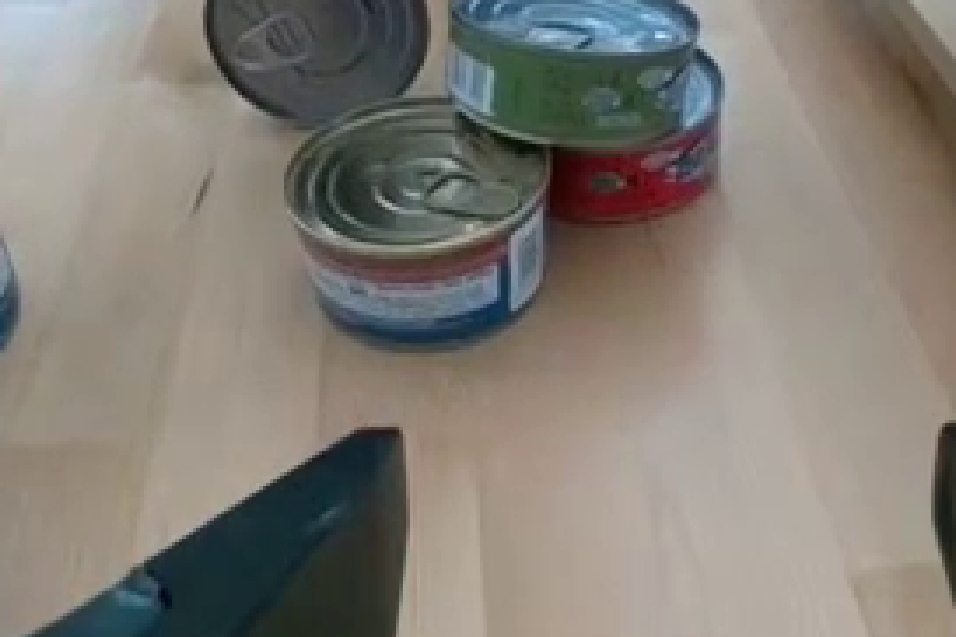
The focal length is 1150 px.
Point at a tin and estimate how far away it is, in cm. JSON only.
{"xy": [411, 190], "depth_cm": 36.0}
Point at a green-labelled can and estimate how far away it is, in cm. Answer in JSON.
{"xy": [576, 40], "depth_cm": 36.5}
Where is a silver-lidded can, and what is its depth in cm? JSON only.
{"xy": [320, 22], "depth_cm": 44.3}
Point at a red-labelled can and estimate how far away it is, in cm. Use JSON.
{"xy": [621, 183], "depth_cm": 39.7}
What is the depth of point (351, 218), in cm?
35.2
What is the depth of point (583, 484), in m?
0.319
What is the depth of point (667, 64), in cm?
36.8
